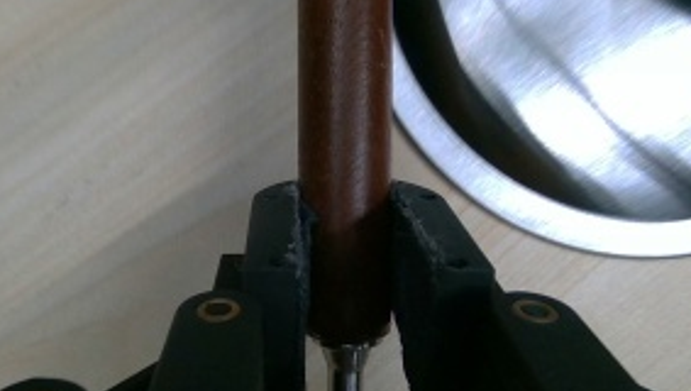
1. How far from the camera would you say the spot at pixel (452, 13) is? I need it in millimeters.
141 mm
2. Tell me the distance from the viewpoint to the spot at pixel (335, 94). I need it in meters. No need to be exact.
0.09 m
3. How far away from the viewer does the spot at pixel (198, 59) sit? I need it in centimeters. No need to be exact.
14 cm
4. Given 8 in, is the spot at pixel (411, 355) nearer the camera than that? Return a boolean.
True
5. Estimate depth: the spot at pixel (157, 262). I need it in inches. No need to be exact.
5 in
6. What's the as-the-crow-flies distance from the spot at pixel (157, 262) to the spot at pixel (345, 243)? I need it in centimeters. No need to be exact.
6 cm
